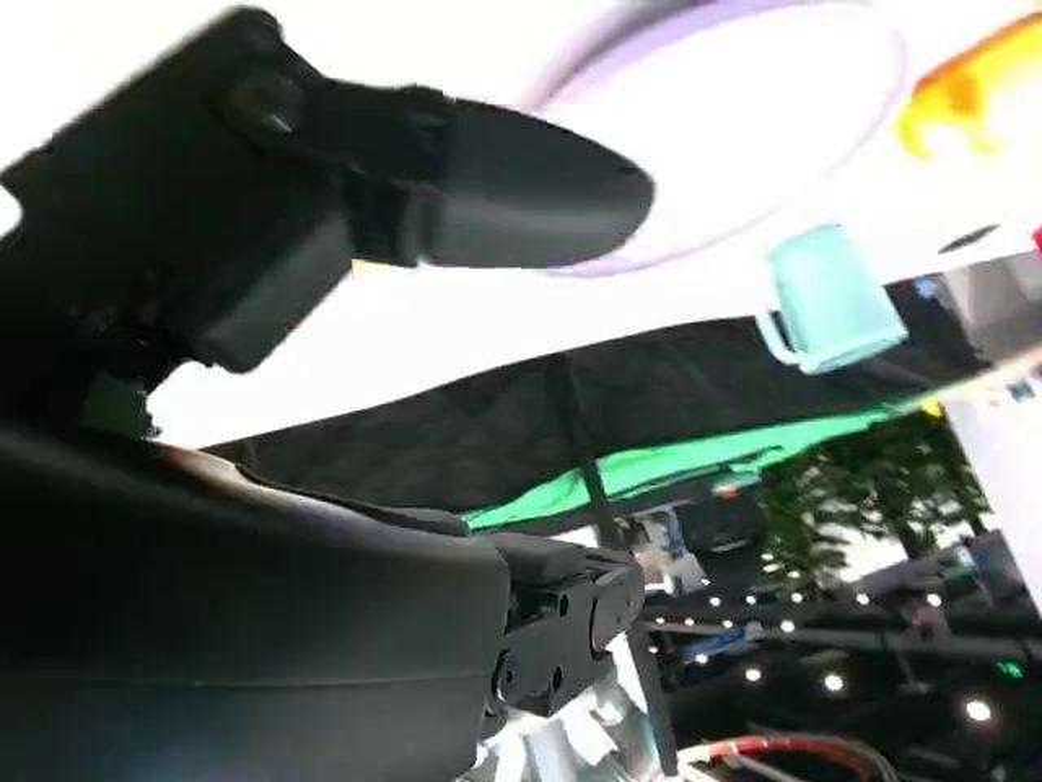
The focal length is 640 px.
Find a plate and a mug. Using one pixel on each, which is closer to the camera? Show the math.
Plate: pixel (733, 114), depth ≈ 29.4 cm
Mug: pixel (829, 300), depth ≈ 46.6 cm
Compare the depths: 29.4 < 46.6
Answer: plate
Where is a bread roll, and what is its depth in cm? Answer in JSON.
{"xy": [977, 98], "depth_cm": 30.5}
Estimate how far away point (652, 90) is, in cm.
26.3
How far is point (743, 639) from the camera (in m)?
4.972
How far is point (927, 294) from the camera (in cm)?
104.8
